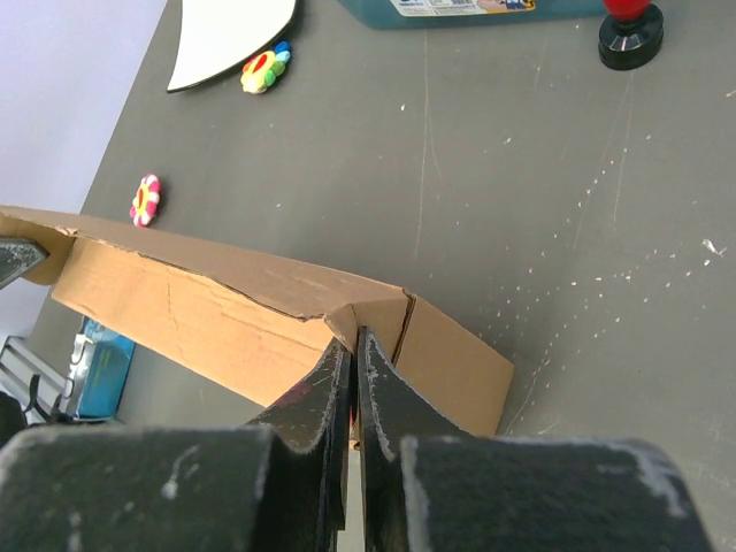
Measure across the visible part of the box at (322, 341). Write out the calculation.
Real span ≈ 32.2 cm
Opposite edges: (27, 276), (509, 383)
Apparent span = √((509 − 27)² + (383 − 276)²) = 494 px
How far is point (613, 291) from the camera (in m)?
0.30
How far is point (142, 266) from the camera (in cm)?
25.9
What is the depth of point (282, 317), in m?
0.20
